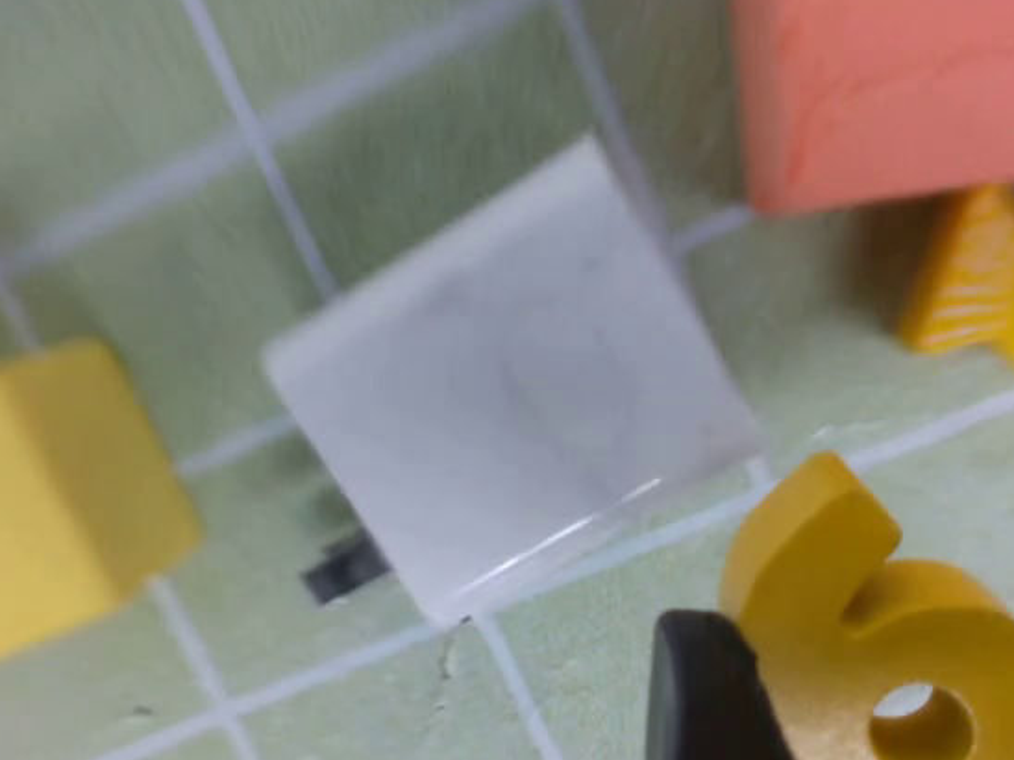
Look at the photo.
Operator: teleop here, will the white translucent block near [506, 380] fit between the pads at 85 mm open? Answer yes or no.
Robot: Yes.
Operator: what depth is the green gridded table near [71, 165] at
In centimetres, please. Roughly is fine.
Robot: 17 cm.
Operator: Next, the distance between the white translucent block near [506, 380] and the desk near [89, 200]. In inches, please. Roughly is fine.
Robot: 3 in.
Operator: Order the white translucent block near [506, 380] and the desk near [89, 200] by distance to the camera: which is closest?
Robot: The white translucent block.
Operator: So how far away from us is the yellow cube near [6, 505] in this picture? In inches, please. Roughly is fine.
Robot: 6 in.
